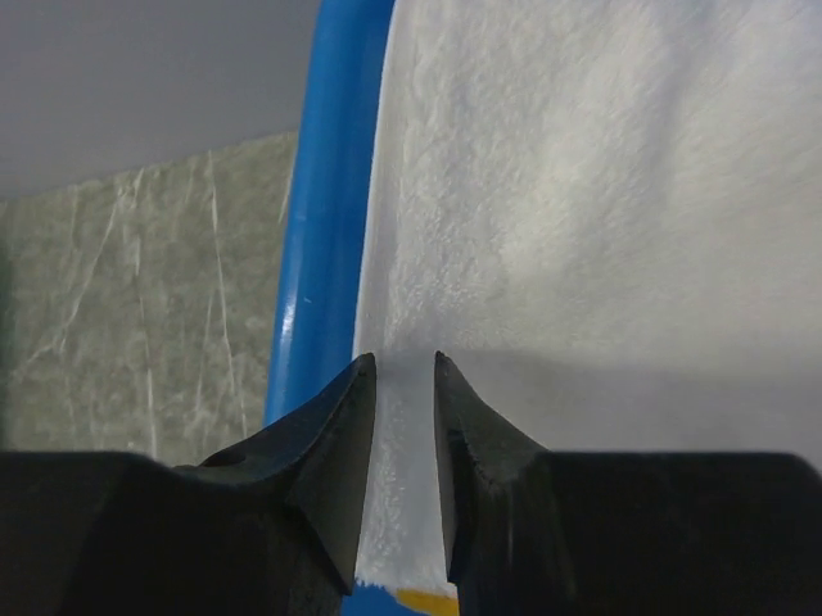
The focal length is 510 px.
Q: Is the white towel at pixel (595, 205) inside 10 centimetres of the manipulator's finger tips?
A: Yes
